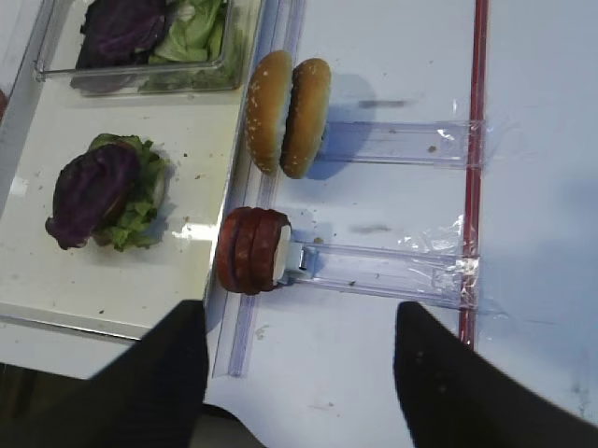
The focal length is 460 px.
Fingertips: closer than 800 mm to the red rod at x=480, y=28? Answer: Yes.
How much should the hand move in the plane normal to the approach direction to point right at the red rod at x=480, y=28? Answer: Right: 154 mm, then up: 74 mm.
